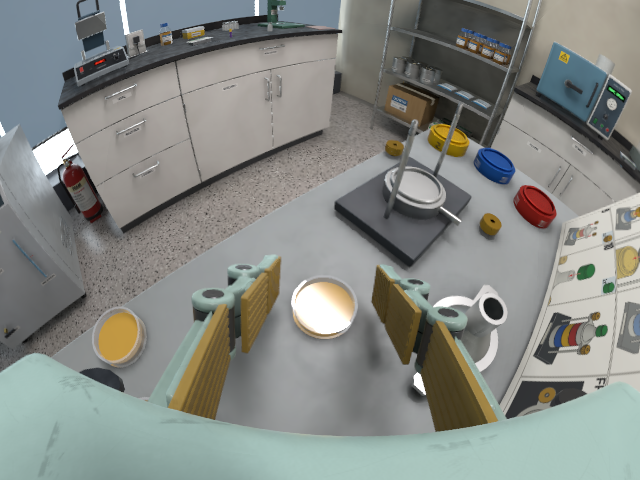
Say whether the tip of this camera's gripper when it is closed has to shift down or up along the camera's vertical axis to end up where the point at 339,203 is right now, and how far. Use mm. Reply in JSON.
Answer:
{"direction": "up", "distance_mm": 76}

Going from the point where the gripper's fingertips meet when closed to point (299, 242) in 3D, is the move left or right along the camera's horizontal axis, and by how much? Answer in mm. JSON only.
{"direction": "left", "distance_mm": 27}

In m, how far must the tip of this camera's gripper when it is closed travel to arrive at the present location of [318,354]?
0.060

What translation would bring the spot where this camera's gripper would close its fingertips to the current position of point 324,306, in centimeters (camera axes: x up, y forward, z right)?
(-2.1, 3.8, -0.2)

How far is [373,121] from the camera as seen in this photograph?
215.6 centimetres

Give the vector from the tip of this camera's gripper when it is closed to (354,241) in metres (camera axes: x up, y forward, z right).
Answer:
(0.034, 0.095, 0.031)

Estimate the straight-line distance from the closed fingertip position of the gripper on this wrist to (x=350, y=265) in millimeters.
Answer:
79

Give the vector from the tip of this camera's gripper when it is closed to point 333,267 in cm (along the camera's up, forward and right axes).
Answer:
(0.9, 7.2, 0.8)

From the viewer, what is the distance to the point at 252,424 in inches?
6.76

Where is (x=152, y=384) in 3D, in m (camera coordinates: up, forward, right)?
(-0.119, 0.179, -0.138)

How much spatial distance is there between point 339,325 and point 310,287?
0.144 ft

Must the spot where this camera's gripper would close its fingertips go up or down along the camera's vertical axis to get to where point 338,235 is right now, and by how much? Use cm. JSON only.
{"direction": "up", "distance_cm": 4.0}

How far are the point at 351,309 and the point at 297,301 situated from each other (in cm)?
4.7

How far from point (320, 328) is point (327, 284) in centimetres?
4.3

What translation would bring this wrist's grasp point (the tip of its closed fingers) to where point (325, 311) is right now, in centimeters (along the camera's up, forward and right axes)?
(-2.5, 3.5, -0.1)

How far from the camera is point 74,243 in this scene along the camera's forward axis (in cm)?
114.1

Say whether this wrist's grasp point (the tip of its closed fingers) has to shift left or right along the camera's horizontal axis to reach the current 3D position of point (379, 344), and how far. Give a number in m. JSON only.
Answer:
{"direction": "right", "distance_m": 0.045}

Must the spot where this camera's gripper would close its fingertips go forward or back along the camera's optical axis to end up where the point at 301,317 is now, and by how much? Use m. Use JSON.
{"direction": "forward", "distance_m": 0.030}

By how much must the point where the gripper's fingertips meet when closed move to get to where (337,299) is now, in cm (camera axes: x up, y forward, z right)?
(-1.6, 4.3, 1.0)

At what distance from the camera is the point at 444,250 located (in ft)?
0.957
